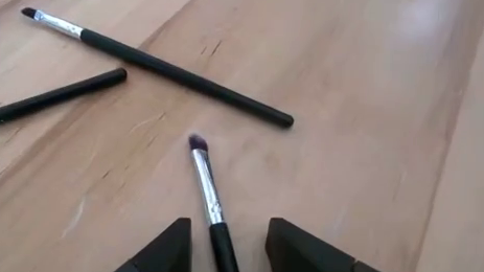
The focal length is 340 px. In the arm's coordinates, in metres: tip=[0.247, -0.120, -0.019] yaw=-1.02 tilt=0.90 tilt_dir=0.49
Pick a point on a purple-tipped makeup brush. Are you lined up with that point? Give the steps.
Purple-tipped makeup brush: pixel (213, 212)
Going straight down, the gripper lands at: (233, 236)
Offset right in the picture ≈ -0.007 m
Offset up in the picture ≈ 0.008 m
Picture right, in the arm's axes = (cos(yaw), sin(yaw)) = (cos(-1.02), sin(-1.02)) = (0.523, -0.852)
Picture up, in the arm's axes = (-sin(yaw), cos(yaw)) = (0.852, 0.523)
Move = offset right × picture right + offset up × picture up = -0.007 × (0.523, -0.852) + 0.008 × (0.852, 0.523) = (0.003, 0.010) m
New position = tip + move = (0.247, -0.120) + (0.003, 0.010) = (0.250, -0.110) m
Distance to move = √(0.003² + 0.010²) = 0.010 m
Lined up (within 0.02 m)? 0.010 < 0.02, so yes
